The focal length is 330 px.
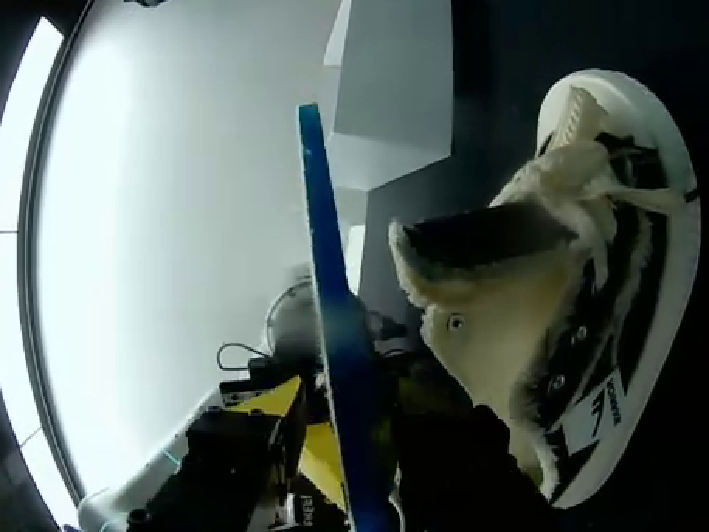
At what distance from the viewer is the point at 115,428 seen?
131.7 cm

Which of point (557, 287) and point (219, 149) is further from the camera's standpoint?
point (219, 149)

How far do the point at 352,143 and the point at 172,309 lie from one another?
4.752ft

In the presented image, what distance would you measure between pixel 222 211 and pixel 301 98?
0.676 m

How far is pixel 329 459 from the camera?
0.343 ft

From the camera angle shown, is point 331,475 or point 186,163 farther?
point 186,163

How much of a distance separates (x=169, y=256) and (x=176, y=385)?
2.217 ft

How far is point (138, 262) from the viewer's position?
4.534ft

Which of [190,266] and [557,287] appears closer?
[557,287]

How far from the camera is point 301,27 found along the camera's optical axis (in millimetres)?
1387

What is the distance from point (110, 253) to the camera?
1.341 meters

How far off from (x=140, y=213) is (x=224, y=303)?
2.075 ft

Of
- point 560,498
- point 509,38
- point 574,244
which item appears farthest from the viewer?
point 509,38

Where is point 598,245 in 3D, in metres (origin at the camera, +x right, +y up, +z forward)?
(0.085, 0.007, 0.090)

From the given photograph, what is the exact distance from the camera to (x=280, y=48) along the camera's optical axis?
1.387 meters

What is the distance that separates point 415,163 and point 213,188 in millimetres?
1278

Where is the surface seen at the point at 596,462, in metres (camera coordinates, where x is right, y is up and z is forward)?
(0.120, -0.097, 0.105)

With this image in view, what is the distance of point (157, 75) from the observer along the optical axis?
1278 millimetres

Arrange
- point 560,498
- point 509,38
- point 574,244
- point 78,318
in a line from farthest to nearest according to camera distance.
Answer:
point 78,318
point 509,38
point 560,498
point 574,244

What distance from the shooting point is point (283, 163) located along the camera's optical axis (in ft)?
4.854

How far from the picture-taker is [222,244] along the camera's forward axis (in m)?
1.467

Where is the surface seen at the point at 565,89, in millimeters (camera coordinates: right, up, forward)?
(103, 86, 118)

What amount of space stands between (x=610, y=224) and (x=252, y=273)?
1.536 m
